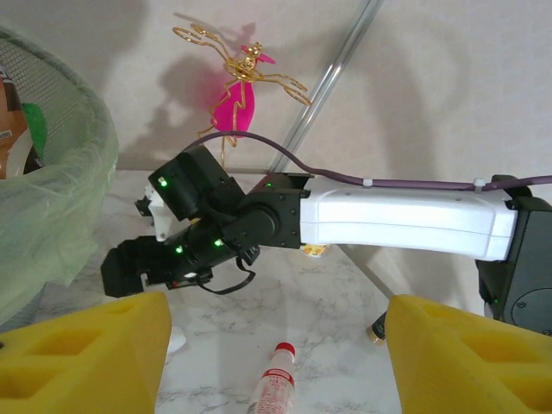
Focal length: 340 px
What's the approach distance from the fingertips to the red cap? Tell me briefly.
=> The red cap: 259 millimetres.
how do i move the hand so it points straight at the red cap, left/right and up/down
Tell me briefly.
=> The offset is 9 millimetres to the right and 348 millimetres down.
